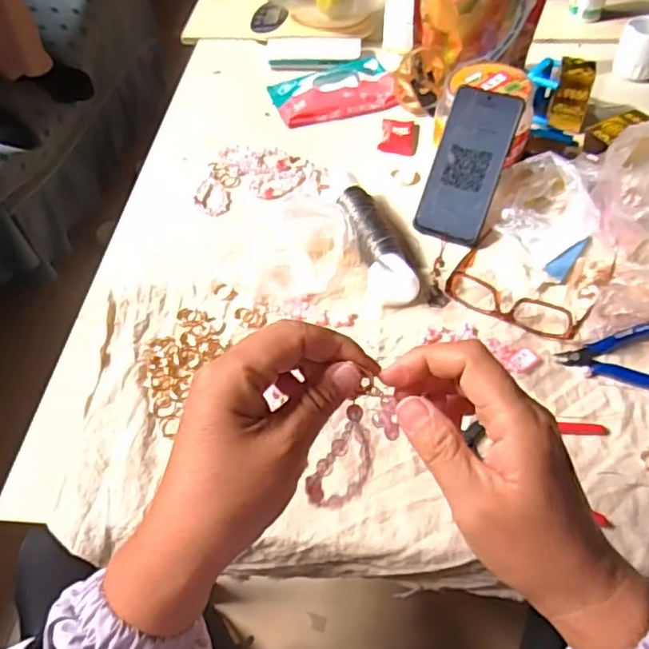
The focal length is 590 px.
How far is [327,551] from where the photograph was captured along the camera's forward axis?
1.510ft

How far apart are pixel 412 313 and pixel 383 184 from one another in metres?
0.199

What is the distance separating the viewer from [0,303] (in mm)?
1125

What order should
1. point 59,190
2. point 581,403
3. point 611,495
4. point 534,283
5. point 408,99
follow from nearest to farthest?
point 611,495 → point 581,403 → point 534,283 → point 408,99 → point 59,190

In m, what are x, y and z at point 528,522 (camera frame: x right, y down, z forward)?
(0.091, 0.088, 0.263)

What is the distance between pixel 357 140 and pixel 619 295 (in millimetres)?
376

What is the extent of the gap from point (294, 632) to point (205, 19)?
0.967 metres

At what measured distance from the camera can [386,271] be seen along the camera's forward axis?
0.588m

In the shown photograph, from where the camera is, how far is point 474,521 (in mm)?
270

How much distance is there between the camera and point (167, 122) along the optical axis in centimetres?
80.4

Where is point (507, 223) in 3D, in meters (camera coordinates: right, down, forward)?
(0.198, -0.109, 0.636)

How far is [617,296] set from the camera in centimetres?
54.5

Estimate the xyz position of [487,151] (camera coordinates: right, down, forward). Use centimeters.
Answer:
(17.2, -18.3, 62.3)

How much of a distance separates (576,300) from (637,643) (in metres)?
0.384

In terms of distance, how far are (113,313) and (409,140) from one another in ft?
1.380

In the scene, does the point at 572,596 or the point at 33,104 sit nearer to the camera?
the point at 572,596

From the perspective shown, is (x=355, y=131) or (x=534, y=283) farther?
(x=355, y=131)

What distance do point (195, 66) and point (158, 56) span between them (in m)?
0.895

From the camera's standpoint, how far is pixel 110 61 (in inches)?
56.37

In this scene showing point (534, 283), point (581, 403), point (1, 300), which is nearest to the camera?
point (581, 403)

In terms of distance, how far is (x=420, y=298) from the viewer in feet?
1.969

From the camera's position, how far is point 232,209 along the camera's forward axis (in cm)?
69.2

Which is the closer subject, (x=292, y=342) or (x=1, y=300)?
(x=292, y=342)
